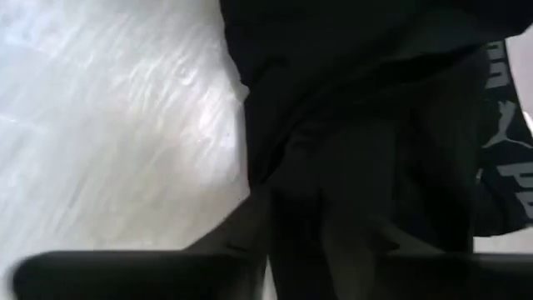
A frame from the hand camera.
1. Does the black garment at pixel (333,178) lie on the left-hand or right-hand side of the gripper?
Right.
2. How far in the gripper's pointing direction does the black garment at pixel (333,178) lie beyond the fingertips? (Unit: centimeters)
2.8 centimeters.
